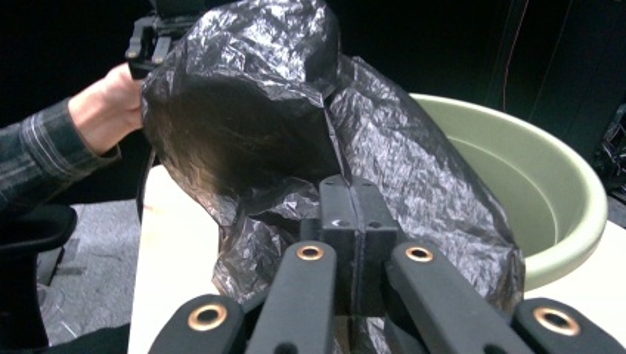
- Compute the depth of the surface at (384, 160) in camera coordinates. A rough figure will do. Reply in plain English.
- From the viewpoint of this photo, the surface at (384, 160) is 0.15 m away.
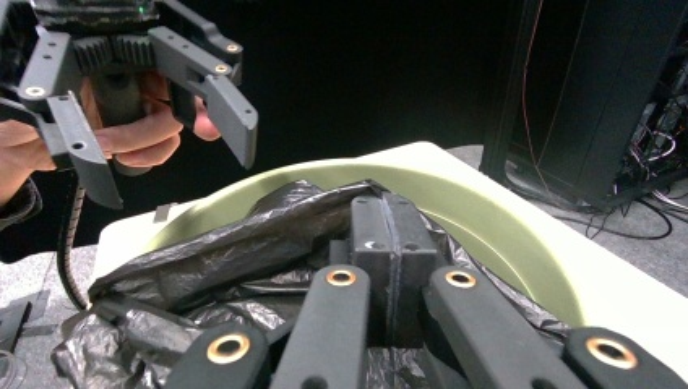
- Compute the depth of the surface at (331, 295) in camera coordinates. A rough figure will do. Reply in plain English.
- From the viewpoint of this photo, the surface at (331, 295) is 0.06 m away.
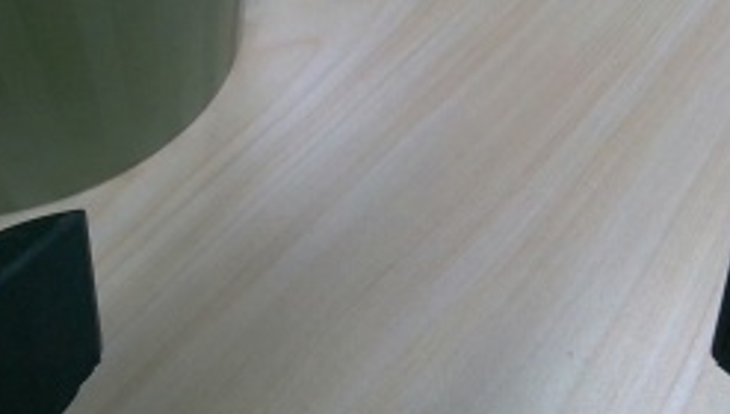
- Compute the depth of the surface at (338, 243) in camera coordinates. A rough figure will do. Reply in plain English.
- From the viewpoint of this photo, the surface at (338, 243) is 0.18 m away.
